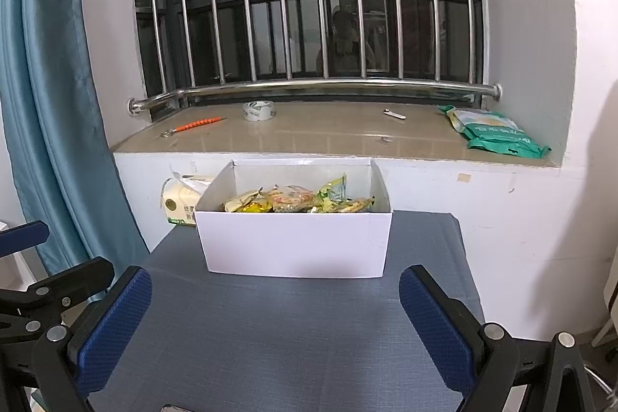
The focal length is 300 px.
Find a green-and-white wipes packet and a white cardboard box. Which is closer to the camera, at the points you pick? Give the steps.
Green-and-white wipes packet: at (487, 130), depth ≈ 57.0 cm
White cardboard box: at (273, 245), depth ≈ 42.8 cm
Compare the depths: 42.8 < 57.0
Closer to the camera: white cardboard box
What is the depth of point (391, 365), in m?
0.288
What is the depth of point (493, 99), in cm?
80.9
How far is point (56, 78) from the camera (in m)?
0.541
